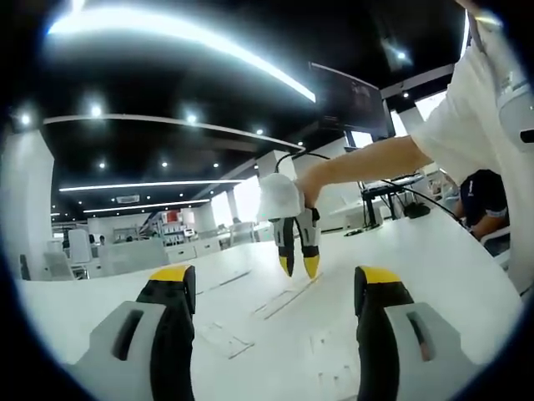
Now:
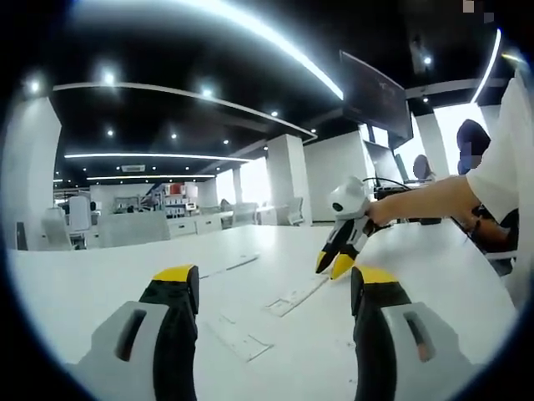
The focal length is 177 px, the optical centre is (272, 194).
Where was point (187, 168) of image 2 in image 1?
[181, 194]
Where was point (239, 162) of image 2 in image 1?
[232, 183]
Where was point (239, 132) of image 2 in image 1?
[227, 154]
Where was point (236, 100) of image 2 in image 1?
[221, 123]
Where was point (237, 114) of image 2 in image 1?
[223, 137]
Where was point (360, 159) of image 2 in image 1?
hidden
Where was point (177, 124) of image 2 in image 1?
[166, 151]
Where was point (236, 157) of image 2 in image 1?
[228, 179]
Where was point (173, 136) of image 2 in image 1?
[164, 164]
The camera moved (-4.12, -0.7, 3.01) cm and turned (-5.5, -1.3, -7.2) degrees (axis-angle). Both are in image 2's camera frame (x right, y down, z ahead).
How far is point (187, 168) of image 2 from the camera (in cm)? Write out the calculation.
In image 1: (181, 194)
Lens distortion: too large to triangulate
Depth ≈ 551.9 cm
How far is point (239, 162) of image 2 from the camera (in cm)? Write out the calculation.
In image 1: (232, 183)
Lens distortion: small
With the camera's turn undone = (232, 183) rotated by (5.5, 1.3, 7.2) degrees = (239, 161)
Disparity in y = 161 - 162 = -1 px, too small to triangulate
Depth ≈ 590.3 cm
